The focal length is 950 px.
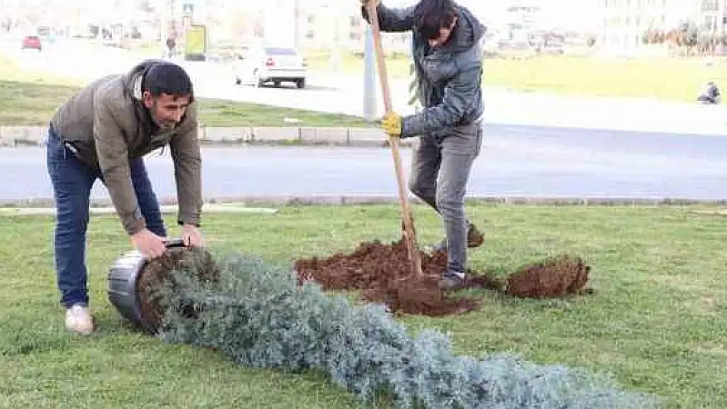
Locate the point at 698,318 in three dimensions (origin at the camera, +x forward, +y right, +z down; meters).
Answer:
(4.56, 1.62, 0.55)

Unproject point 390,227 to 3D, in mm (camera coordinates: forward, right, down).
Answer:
(6962, 201, 170)

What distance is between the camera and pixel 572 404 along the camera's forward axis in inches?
115

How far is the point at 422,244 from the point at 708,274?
178 centimetres

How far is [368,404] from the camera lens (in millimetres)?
3392

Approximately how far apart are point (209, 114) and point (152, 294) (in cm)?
1191

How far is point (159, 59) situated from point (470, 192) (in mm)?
5720

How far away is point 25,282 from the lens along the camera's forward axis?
16.4 ft

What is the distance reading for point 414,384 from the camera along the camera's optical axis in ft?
10.8

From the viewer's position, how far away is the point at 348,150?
42.1 ft

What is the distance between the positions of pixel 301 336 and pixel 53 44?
64.7m

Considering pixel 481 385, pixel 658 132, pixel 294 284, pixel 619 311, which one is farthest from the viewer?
pixel 658 132

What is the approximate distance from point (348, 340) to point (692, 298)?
2.25 meters

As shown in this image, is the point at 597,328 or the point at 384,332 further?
the point at 597,328

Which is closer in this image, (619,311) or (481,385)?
(481,385)

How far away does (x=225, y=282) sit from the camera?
4038 millimetres

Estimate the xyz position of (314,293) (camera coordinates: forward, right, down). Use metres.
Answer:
(3.82, -0.20, 0.36)

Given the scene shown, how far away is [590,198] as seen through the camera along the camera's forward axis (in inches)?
337

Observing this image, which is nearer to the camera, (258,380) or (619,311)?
(258,380)

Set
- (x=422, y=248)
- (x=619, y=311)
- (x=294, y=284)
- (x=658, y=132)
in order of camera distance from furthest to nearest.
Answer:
1. (x=658, y=132)
2. (x=422, y=248)
3. (x=619, y=311)
4. (x=294, y=284)

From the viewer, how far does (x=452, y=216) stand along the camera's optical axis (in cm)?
487

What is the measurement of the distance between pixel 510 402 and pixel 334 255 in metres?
2.75

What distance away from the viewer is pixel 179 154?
3.99 m
